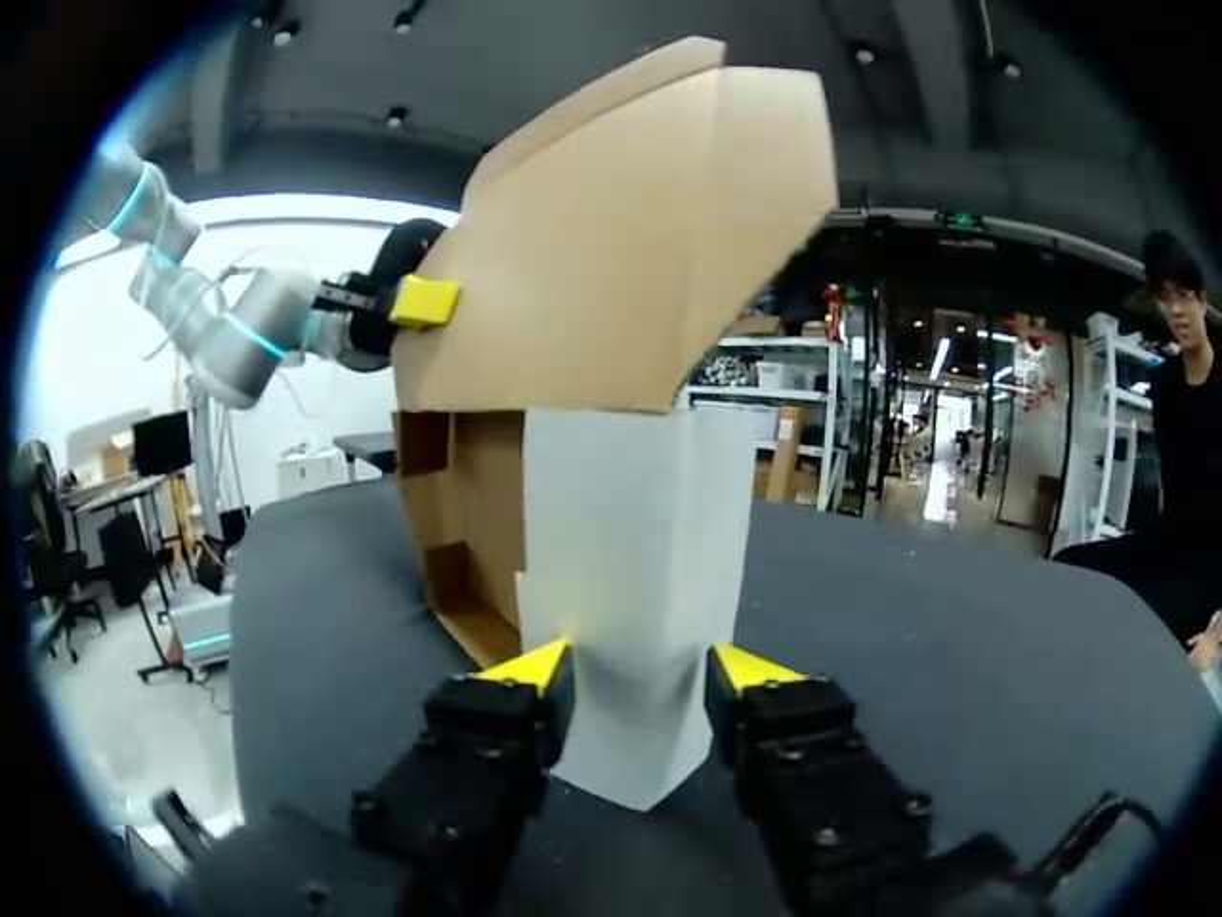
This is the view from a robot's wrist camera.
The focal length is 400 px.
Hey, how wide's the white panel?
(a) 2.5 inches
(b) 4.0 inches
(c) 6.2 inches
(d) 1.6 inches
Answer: a
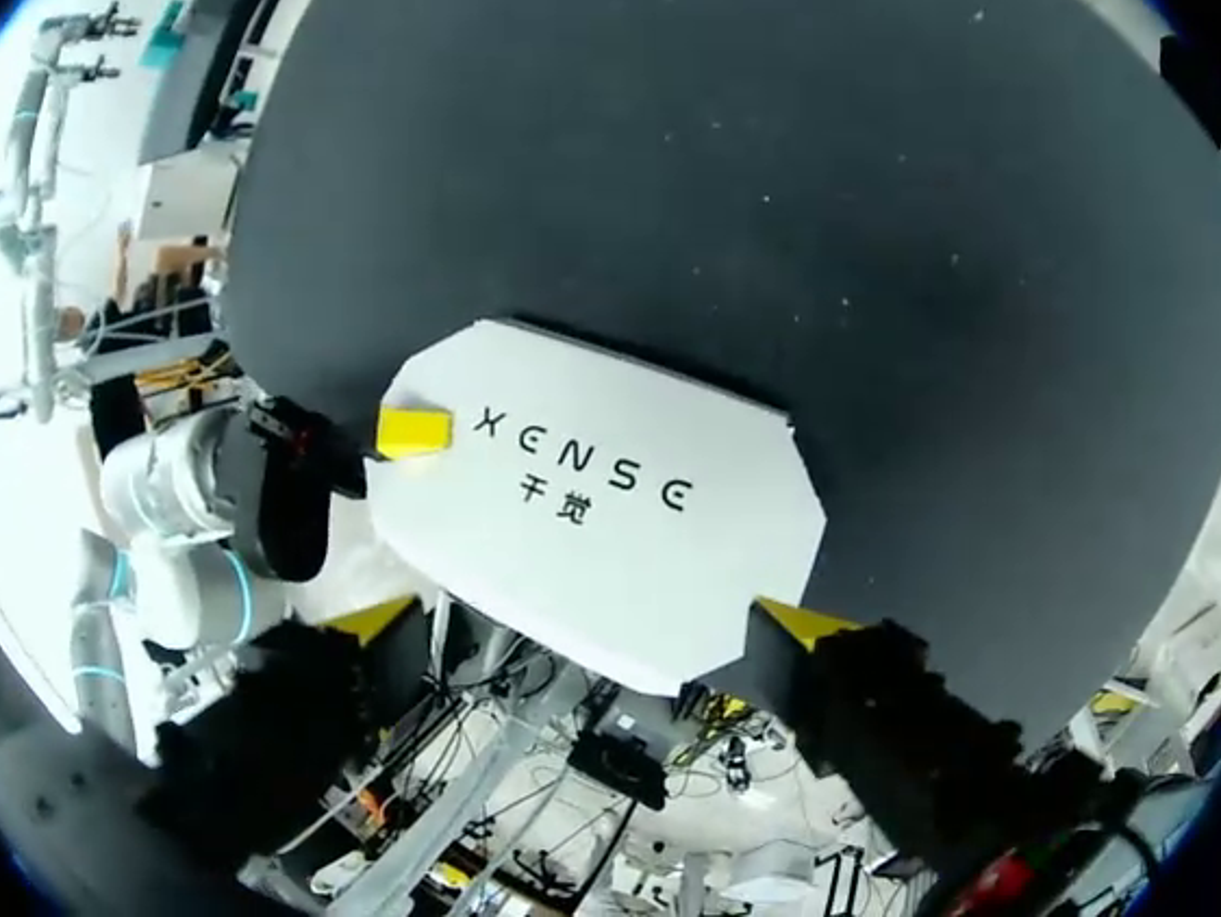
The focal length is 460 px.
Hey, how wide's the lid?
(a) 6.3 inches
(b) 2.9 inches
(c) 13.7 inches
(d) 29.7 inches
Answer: a
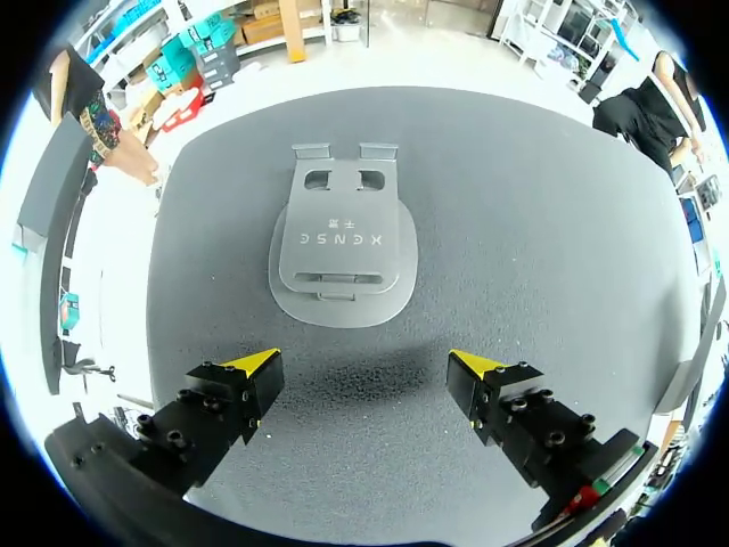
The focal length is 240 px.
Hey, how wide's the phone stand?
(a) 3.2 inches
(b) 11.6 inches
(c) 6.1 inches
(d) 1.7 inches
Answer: a
